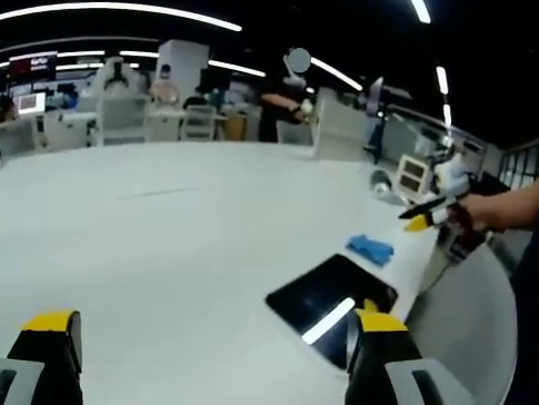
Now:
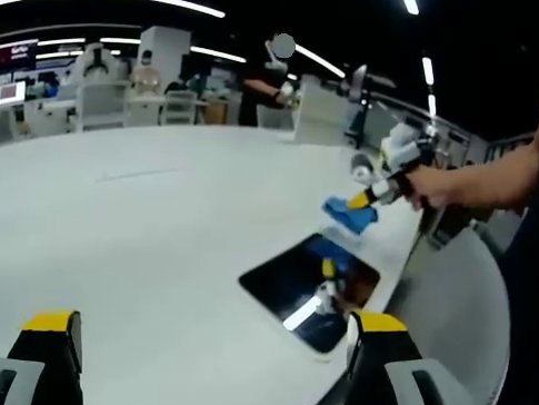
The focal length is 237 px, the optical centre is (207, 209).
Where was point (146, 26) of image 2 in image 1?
[163, 39]
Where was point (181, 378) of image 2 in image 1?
[210, 394]
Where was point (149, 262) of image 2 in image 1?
[178, 281]
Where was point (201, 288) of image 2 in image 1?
[229, 308]
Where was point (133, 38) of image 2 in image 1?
[152, 51]
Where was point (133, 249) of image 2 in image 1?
[162, 269]
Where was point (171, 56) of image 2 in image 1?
[190, 70]
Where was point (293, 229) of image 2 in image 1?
[316, 249]
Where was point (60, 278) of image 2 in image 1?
[90, 296]
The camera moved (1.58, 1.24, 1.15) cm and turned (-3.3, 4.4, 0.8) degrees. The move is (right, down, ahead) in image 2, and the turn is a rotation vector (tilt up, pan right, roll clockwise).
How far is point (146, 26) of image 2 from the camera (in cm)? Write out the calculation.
Match in image 1: (163, 39)
Lens distortion: too large to triangulate
Estimated depth ≈ 338.0 cm
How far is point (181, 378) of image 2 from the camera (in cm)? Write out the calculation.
Match in image 1: (210, 394)
Lens distortion: too large to triangulate
Estimated depth ≈ 18.2 cm
